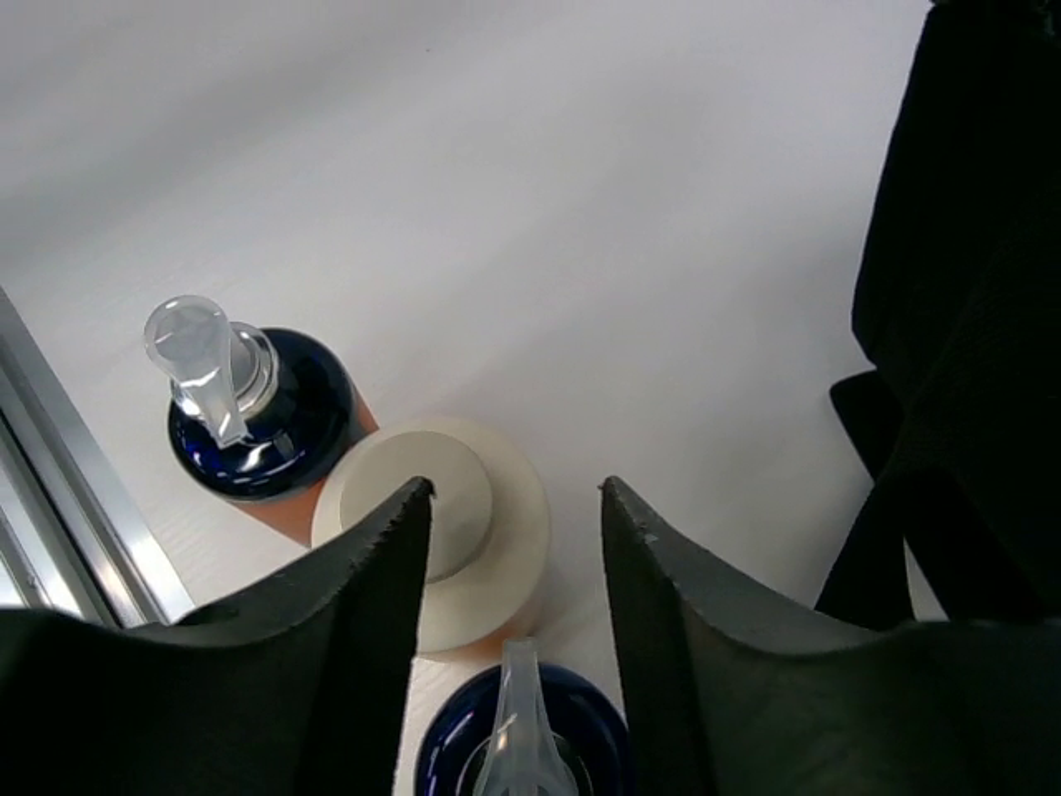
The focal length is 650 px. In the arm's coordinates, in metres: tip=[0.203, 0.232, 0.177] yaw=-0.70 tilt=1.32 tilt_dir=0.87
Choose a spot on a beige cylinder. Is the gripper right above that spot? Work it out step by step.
Beige cylinder: pixel (440, 531)
Spot straight below the gripper: (515, 525)
Offset right in the picture ≈ -0.018 m
Offset up in the picture ≈ -0.005 m
Picture right, in the arm's axes = (cos(yaw), sin(yaw)) = (cos(-0.70), sin(-0.70)) = (0.765, -0.644)
Picture up, in the arm's axes = (-sin(yaw), cos(yaw)) = (0.644, 0.765)
Move = offset right × picture right + offset up × picture up = -0.018 × (0.765, -0.644) + (-0.005) × (0.644, 0.765) = (-0.017, 0.008) m
Goal = tip + move = (0.203, 0.232) + (-0.017, 0.008) = (0.186, 0.240) m
Distance to move = √((-0.017)² + 0.008²) = 0.019 m
Lined up (within 0.02 m)? 0.019 < 0.02, so yes
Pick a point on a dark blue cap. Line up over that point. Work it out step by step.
Dark blue cap: pixel (257, 417)
Spot straight below the gripper: (515, 525)
Offset right in the picture ≈ -0.069 m
Offset up in the picture ≈ 0.026 m
Picture right, in the arm's axes = (cos(yaw), sin(yaw)) = (cos(-0.70), sin(-0.70)) = (0.765, -0.644)
Picture up, in the arm's axes = (-sin(yaw), cos(yaw)) = (0.644, 0.765)
Move = offset right × picture right + offset up × picture up = -0.069 × (0.765, -0.644) + 0.026 × (0.644, 0.765) = (-0.036, 0.064) m
Goal = tip + move = (0.203, 0.232) + (-0.036, 0.064) = (0.167, 0.296) m
Distance to move = √((-0.036)² + 0.064²) = 0.073 m
Lined up already (within 0.02 m)? 0.073 ≥ 0.02, so no
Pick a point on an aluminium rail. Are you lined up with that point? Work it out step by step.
Aluminium rail: pixel (67, 481)
Spot straight below the gripper: (515, 525)
Offset right in the picture ≈ -0.225 m
Offset up in the picture ≈ 0.056 m
Picture right, in the arm's axes = (cos(yaw), sin(yaw)) = (cos(-0.70), sin(-0.70)) = (0.765, -0.644)
Picture up, in the arm's axes = (-sin(yaw), cos(yaw)) = (0.644, 0.765)
Move = offset right × picture right + offset up × picture up = -0.225 × (0.765, -0.644) + 0.056 × (0.644, 0.765) = (-0.136, 0.188) m
Goal = tip + move = (0.203, 0.232) + (-0.136, 0.188) = (0.067, 0.420) m
Distance to move = √((-0.136)² + 0.188²) = 0.232 m
Lined up (within 0.02 m)? 0.232 ≥ 0.02, so no
